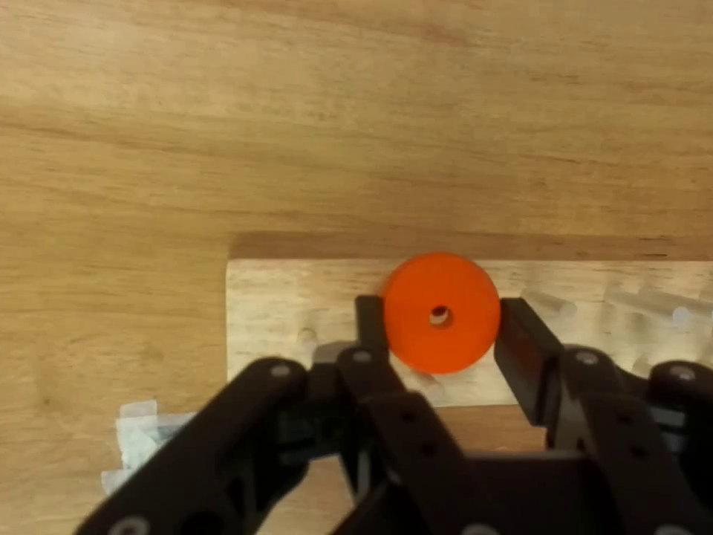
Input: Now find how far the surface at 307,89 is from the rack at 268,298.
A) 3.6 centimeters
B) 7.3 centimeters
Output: B)
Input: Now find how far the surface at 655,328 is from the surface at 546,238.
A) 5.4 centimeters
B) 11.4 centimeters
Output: A)
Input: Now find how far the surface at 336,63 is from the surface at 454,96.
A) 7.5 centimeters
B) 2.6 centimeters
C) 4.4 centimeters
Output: C)
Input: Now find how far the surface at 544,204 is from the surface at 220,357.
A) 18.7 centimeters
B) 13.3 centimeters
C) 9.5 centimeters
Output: B)
